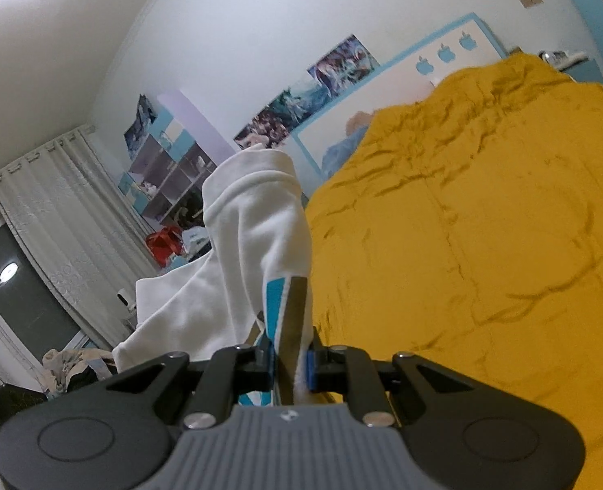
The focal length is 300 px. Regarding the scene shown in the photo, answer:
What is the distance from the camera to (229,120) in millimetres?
2262

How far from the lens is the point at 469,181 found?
28.28 inches

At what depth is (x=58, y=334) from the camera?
188.9cm

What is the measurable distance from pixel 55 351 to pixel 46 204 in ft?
4.42

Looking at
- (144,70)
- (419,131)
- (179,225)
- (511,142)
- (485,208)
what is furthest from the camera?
(179,225)

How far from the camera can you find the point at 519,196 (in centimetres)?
50.6

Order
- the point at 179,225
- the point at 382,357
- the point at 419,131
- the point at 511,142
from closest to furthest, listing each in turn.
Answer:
the point at 382,357, the point at 511,142, the point at 419,131, the point at 179,225

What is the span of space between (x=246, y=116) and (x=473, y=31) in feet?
5.75

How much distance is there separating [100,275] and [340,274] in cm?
245.6

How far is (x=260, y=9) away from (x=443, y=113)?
1.49 m

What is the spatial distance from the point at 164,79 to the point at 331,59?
4.897 ft

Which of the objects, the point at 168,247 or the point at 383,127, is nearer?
the point at 383,127

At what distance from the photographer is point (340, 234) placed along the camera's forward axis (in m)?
1.09

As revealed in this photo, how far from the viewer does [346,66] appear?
175.0 centimetres

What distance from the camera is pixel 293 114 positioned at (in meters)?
2.06

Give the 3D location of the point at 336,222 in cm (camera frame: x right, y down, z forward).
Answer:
(14.3, -9.1, 122.6)

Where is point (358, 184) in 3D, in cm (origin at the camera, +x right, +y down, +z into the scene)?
(26.4, -28.1, 136.9)

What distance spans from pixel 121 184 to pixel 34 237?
106.8cm

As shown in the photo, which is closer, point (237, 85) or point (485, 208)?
point (485, 208)

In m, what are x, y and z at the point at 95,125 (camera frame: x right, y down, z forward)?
(-2.344, -1.425, 2.726)

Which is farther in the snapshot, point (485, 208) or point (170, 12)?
point (170, 12)

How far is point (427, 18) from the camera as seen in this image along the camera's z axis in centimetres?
136.7

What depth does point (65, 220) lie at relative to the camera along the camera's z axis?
2.20 m
